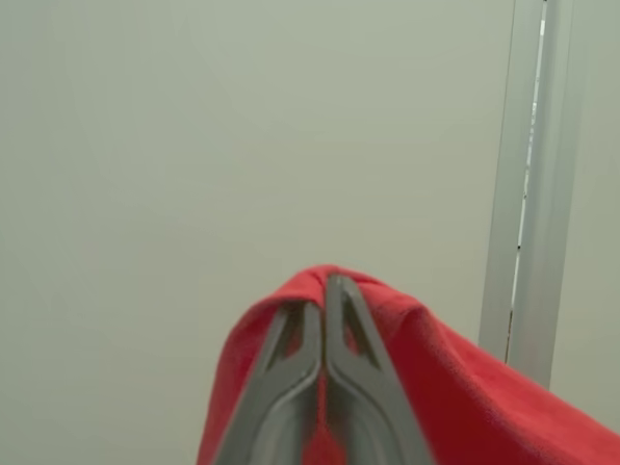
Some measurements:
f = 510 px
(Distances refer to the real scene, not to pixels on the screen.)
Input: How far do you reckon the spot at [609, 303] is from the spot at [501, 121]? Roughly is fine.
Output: Looks like 20 cm.
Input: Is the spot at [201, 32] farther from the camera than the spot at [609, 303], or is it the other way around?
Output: I think the spot at [609, 303].
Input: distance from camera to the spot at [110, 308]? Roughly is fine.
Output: Somewhere near 39 cm.
